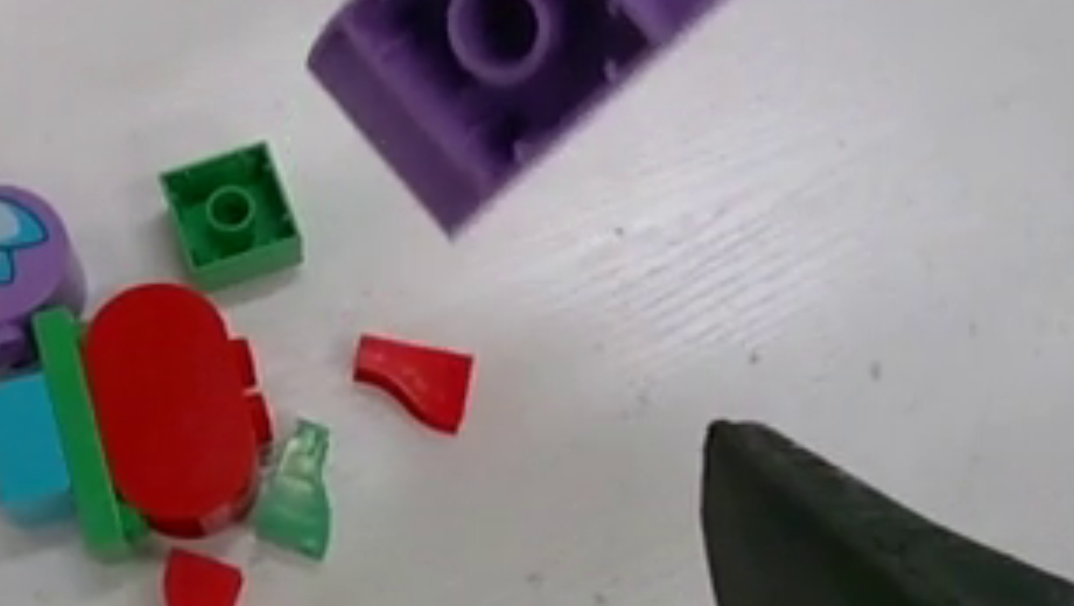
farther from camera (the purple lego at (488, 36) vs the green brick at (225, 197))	the green brick
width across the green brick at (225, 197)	34 mm
